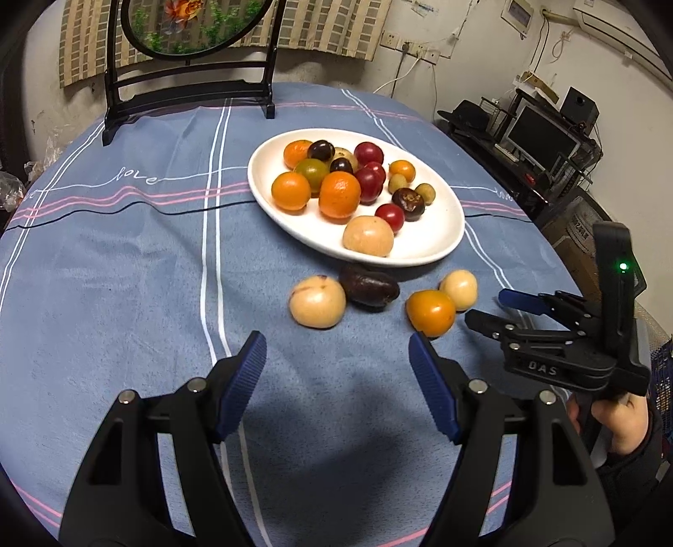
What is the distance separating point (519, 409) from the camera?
2.37 inches

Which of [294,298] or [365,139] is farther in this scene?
[365,139]

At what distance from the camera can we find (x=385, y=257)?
24.3 cm

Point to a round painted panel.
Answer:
[193,28]

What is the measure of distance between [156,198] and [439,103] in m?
1.47

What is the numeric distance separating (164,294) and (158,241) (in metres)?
0.05

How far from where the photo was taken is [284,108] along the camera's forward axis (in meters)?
0.46

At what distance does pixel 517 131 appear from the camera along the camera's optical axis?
1.10 meters

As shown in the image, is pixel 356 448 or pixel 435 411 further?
pixel 356 448

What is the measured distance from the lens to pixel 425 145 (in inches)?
17.83

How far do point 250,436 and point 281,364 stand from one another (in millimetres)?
55

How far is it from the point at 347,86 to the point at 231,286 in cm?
119.8

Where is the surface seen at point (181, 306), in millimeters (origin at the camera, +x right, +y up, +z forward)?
(-115, -30, 167)

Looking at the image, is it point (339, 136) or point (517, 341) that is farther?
point (339, 136)

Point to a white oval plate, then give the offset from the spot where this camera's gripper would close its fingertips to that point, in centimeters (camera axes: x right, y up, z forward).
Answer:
(438,240), offset (11.2, 6.4, 13.7)

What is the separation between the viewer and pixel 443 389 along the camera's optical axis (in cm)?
7.5

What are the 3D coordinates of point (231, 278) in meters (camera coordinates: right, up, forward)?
(-0.085, -0.010, 0.200)

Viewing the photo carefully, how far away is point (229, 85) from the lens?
0.40m

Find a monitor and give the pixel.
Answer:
(543, 139)

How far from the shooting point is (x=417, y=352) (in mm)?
105
